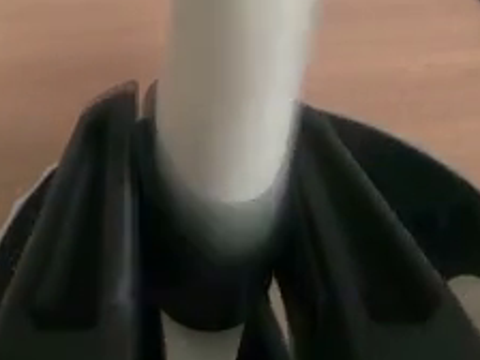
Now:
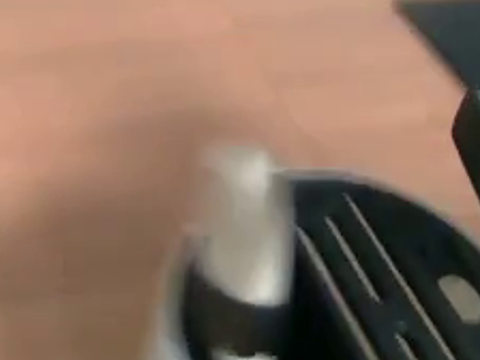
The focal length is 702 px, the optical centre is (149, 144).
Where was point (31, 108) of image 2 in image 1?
out of view
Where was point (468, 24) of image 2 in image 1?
out of view
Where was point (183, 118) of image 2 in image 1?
[153, 56]
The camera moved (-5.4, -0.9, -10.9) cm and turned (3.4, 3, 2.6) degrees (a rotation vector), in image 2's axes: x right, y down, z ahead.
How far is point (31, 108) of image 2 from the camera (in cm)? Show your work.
Match in image 1: out of view, so can't triangulate
Estimated depth ≈ 57.2 cm
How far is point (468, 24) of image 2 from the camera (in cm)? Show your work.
Match in image 1: out of view, so can't triangulate
Estimated depth ≈ 76.4 cm
